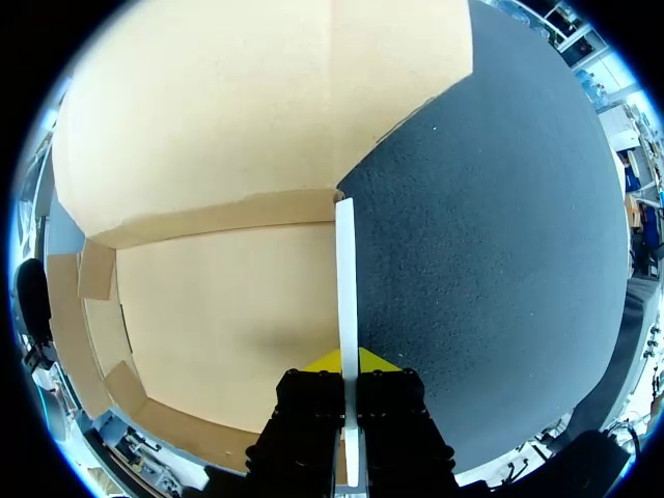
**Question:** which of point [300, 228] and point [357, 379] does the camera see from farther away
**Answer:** Point [300, 228]

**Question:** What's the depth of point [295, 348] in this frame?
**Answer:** ~0.105 metres

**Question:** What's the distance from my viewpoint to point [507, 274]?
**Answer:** ~0.109 metres

